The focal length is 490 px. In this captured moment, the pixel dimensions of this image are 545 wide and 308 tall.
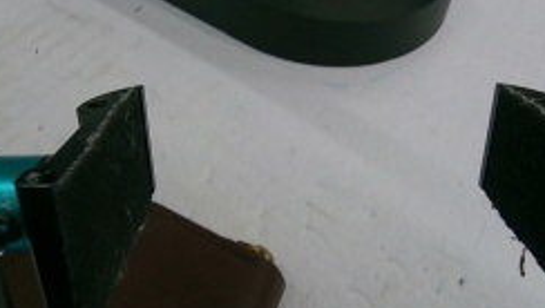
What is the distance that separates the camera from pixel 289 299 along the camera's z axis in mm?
175

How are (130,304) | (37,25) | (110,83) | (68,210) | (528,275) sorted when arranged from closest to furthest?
(68,210), (130,304), (528,275), (110,83), (37,25)

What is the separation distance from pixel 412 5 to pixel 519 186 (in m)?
0.21

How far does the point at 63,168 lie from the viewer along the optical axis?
76 mm

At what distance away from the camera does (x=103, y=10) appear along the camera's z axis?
0.896 ft

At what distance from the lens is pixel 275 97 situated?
0.24 meters

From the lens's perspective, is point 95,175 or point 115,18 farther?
point 115,18

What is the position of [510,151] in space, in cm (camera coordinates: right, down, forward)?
(5.0, -0.1, 10.0)

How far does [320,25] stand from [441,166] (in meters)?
0.09

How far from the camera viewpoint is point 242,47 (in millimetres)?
257

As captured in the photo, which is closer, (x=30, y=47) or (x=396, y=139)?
(x=396, y=139)

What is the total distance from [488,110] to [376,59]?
0.06 m

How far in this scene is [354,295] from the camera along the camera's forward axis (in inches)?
6.99

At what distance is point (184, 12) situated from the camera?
27.4 centimetres

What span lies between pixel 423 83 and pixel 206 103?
0.362 feet

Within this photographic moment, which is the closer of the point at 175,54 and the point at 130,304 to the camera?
the point at 130,304

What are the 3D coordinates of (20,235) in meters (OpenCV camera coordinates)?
(-0.042, 0.013, 0.081)

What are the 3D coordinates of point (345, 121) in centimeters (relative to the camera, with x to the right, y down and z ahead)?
(3.4, -1.5, 22.9)

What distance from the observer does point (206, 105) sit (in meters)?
0.23

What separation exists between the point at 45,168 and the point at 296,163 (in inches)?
5.63

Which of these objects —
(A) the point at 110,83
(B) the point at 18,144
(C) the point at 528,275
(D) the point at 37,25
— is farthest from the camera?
(D) the point at 37,25

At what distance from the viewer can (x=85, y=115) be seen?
0.312 ft

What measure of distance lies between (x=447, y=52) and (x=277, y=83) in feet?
0.32
